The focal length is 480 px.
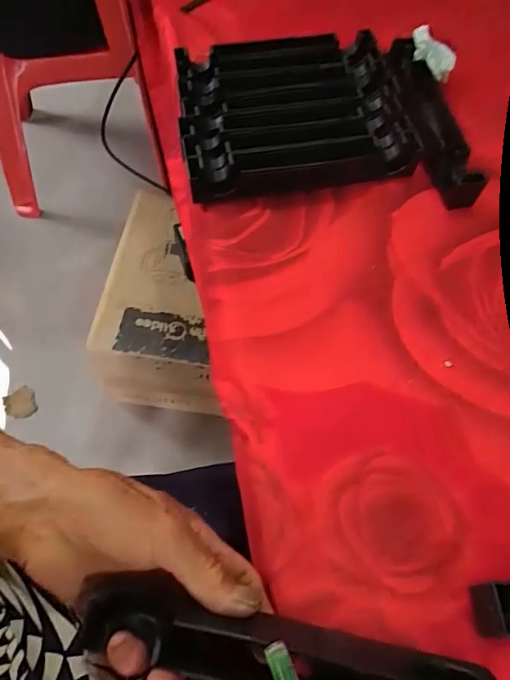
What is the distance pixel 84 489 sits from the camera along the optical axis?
238mm

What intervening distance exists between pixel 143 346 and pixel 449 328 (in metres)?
0.45

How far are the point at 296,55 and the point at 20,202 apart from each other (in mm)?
786

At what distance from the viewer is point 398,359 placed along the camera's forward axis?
345 mm

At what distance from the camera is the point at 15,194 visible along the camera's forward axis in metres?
1.03

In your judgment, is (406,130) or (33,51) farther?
(33,51)

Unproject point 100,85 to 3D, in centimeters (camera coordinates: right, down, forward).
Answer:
(-36.2, -59.9, 112.8)

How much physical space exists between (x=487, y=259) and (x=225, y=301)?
0.22 m

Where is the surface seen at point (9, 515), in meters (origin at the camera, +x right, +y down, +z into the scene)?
(-0.120, 0.086, 0.234)

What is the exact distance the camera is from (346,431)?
0.31m

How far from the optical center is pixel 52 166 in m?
1.25

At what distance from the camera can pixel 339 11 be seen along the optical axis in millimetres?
769

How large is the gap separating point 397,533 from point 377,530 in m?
0.01

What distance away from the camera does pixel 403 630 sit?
254 millimetres

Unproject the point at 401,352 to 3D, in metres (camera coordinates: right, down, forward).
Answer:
(0.106, 0.009, 0.348)

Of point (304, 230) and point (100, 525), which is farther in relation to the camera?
point (304, 230)

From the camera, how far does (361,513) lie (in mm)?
285

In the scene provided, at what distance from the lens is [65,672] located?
229 millimetres

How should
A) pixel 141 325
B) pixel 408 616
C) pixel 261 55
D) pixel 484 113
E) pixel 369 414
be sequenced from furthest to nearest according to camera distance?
pixel 141 325 → pixel 484 113 → pixel 261 55 → pixel 369 414 → pixel 408 616

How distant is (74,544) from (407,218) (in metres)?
0.35

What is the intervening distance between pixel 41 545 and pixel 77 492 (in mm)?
29

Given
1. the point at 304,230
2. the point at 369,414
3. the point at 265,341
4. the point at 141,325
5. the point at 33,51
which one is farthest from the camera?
the point at 33,51

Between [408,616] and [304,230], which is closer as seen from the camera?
[408,616]
